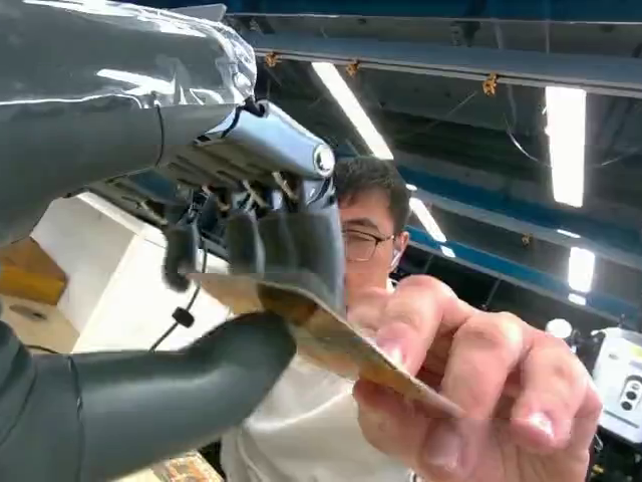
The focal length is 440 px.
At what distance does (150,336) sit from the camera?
55.8 centimetres

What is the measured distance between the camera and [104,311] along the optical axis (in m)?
0.505

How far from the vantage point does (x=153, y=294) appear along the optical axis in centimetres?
55.2

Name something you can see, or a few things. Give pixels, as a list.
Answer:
- card (320,336)

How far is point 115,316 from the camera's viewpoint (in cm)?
51.7
